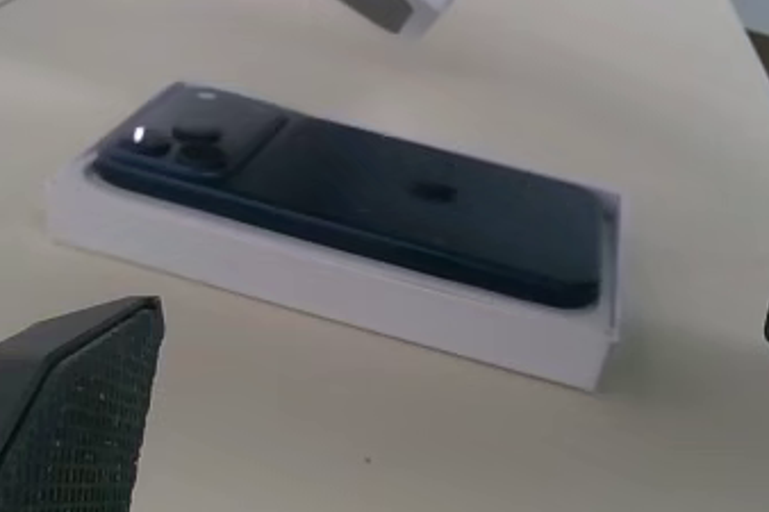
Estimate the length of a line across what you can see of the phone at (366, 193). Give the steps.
Real size ≈ 15.5 cm
Edges: (121, 127), (602, 257)
Size in the image = sqrt((602 - 121)^2 + (257 - 127)^2) = 498 px
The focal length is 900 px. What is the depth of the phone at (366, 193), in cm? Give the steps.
Depth = focal length * real size / size in the image = 900 * 15.5 / 498 = 28.0 cm
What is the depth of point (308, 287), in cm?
26.6
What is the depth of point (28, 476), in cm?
6.7
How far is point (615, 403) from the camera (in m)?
0.26
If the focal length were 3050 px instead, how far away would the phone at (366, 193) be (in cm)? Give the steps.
Depth = focal length * real size / size in the image = 3050 * 15.5 / 498 = 94.9 cm
